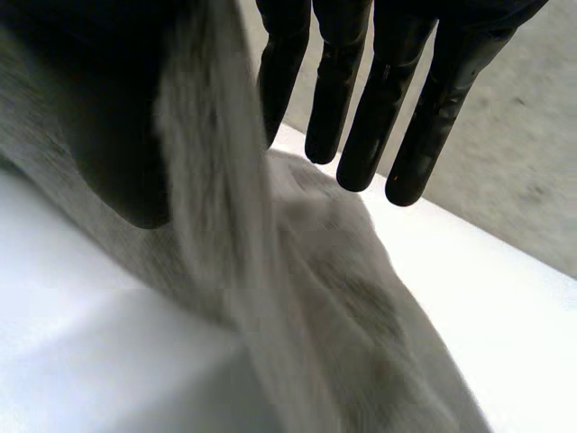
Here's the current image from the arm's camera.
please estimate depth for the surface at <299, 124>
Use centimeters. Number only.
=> 64.9
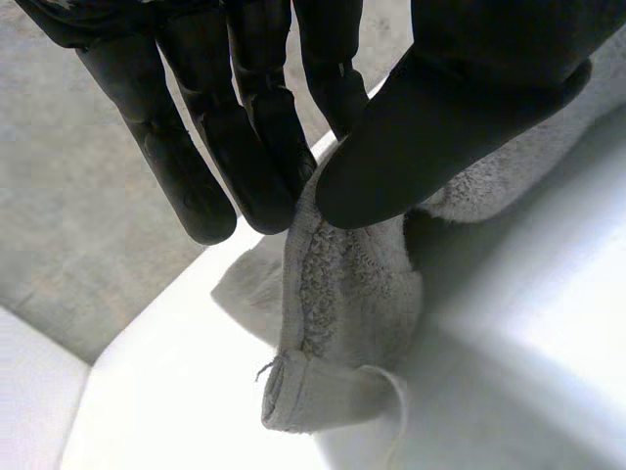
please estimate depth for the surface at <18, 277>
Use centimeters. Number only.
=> 56.4
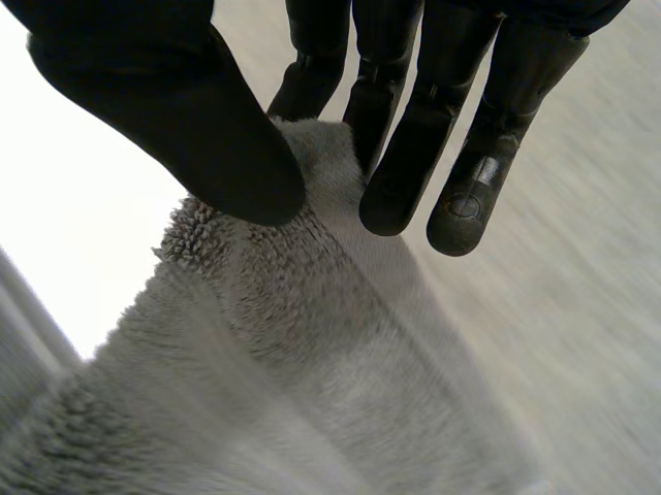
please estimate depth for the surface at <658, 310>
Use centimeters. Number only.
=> 47.0
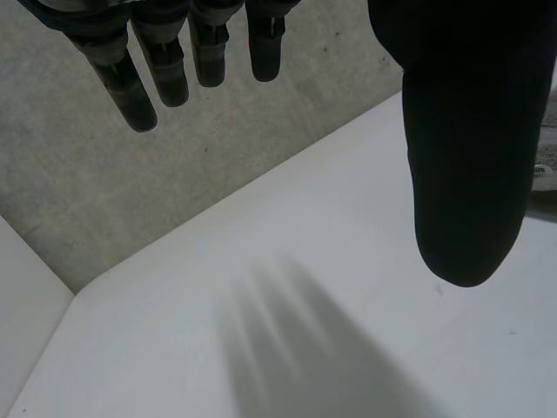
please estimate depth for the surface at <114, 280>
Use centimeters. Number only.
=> 59.6
